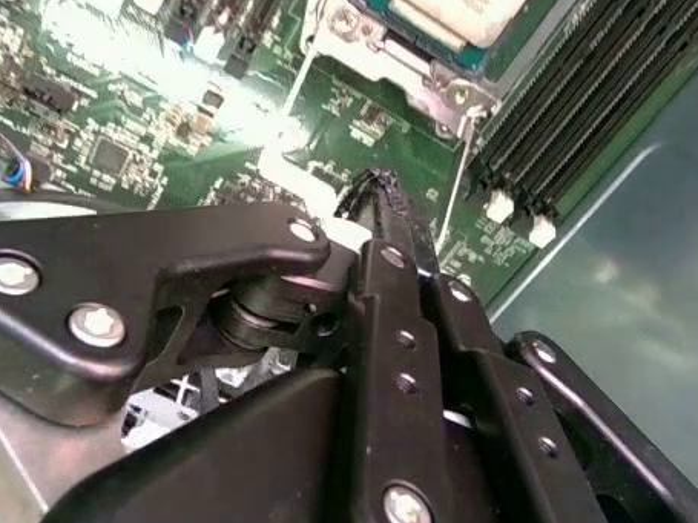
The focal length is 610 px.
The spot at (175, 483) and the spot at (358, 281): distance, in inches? 2.3 in.
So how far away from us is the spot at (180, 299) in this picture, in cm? 9.6 cm.
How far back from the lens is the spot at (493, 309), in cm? 26.0 cm.
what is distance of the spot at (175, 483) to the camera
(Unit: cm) 6.3 cm.
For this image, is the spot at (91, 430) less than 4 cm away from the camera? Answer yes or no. No.
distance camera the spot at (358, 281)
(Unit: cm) 11.3 cm.
